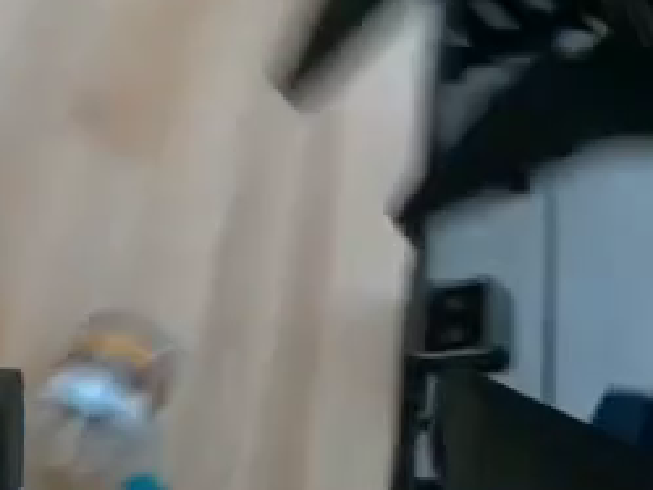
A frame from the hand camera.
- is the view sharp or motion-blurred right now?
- It's blurred, so fine details can't be made out.
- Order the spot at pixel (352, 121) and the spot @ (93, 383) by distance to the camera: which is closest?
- The spot @ (93, 383), it seems.
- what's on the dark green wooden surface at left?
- The surface is pale tan, not green; there's a blurry round clear-looking item on it.
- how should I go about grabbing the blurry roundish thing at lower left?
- Hold still for a sharper view first, then grip gently.
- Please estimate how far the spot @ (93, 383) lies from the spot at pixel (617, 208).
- 111.8 inches or so.
